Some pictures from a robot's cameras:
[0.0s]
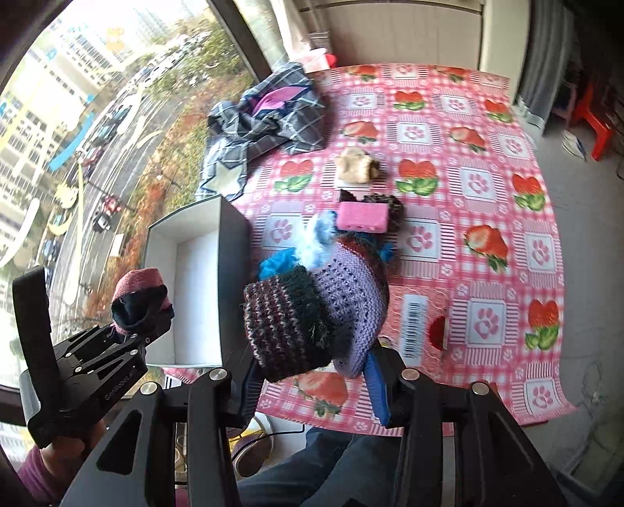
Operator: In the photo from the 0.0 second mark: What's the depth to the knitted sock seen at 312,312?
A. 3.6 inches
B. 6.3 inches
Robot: A
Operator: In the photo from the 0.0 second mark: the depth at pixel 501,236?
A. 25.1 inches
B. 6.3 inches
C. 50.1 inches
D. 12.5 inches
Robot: D
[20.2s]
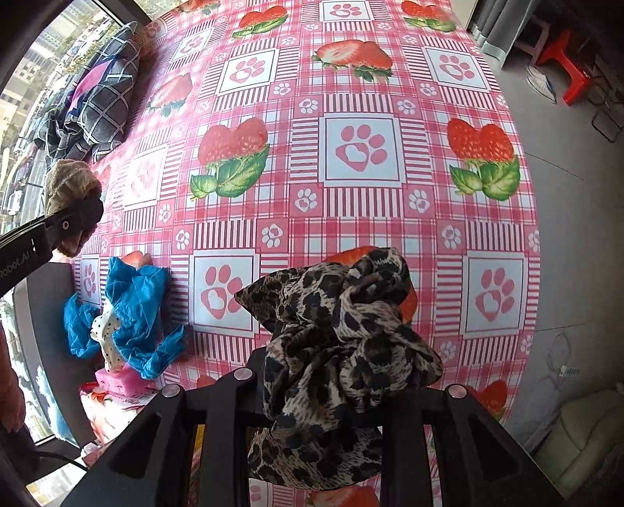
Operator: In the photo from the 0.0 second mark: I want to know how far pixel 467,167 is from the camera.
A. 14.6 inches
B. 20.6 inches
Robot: A
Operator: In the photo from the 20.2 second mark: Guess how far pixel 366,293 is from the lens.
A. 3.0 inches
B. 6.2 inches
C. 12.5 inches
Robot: A
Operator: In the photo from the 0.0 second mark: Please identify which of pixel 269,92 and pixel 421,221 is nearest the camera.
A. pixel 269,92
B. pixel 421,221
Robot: B
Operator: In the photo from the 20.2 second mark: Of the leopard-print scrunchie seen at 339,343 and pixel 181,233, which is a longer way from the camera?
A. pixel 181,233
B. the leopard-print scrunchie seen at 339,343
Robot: A
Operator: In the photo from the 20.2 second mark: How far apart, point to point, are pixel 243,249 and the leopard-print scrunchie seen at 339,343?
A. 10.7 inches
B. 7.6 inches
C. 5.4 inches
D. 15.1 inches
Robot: B
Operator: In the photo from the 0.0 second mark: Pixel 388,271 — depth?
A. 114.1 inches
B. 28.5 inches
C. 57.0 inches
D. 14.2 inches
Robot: D
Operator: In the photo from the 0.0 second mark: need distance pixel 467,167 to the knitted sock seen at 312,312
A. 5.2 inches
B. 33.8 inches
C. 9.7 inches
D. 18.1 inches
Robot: D
